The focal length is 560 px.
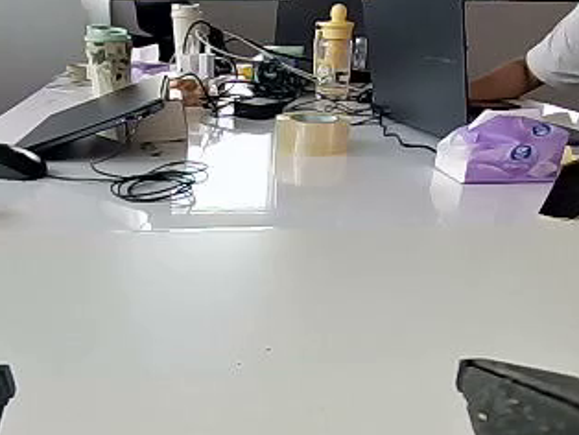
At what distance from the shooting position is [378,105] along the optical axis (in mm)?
1090

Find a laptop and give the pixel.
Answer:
[421,28]

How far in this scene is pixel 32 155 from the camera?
79.0 cm

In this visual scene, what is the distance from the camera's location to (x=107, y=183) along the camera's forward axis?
766 mm

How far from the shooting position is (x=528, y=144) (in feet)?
2.458

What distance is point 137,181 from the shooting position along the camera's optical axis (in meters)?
0.775

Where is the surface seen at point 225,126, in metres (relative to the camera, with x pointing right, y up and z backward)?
(-0.123, 0.169, -1.116)

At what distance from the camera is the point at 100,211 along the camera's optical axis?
0.659 m

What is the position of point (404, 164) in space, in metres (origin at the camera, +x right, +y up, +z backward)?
(0.169, 0.072, -0.905)

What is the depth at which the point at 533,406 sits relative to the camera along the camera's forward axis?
0.078 m

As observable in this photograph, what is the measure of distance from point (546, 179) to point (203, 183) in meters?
0.435

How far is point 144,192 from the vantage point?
0.731m
